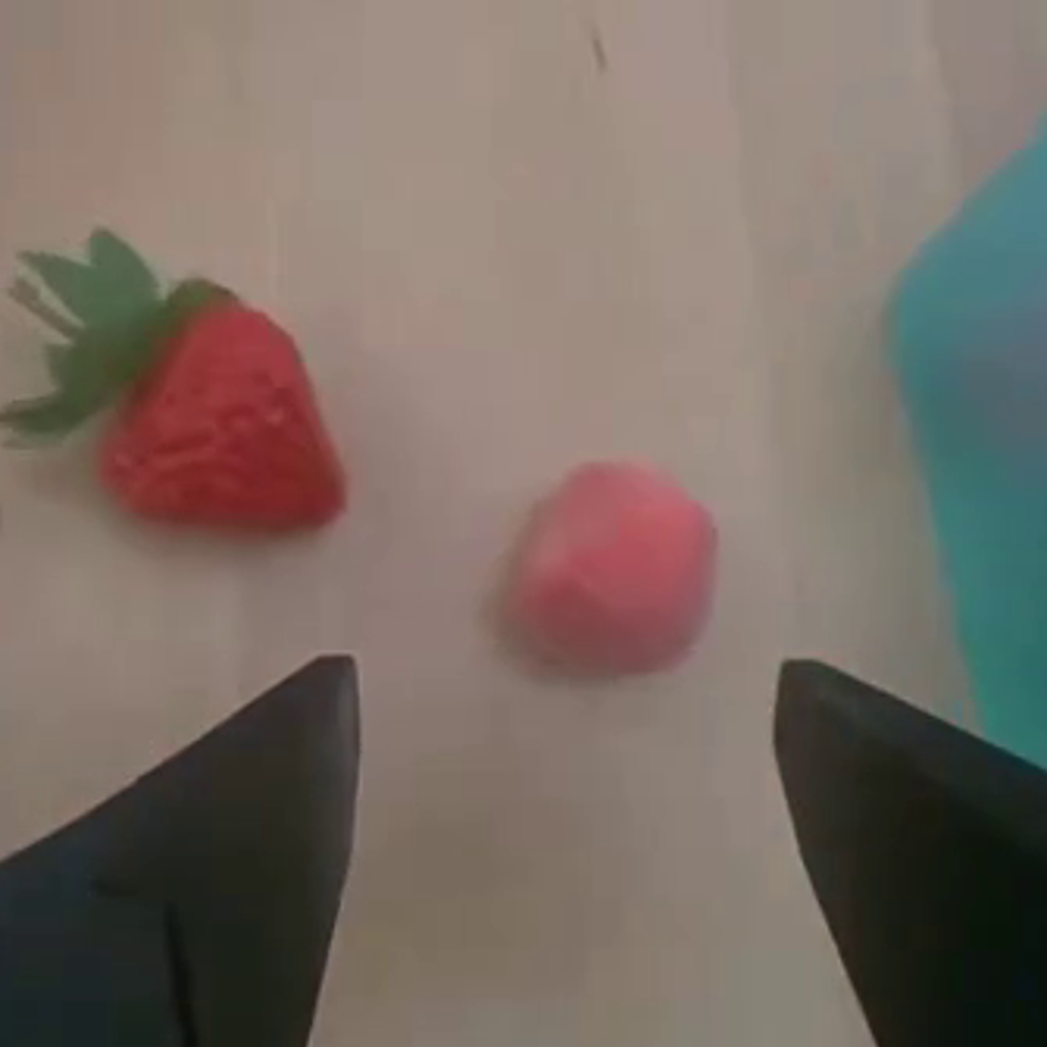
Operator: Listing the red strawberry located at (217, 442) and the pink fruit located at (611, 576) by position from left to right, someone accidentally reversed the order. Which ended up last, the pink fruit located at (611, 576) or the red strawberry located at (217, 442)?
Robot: the red strawberry
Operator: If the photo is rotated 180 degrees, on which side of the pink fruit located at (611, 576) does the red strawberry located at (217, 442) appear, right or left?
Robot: right
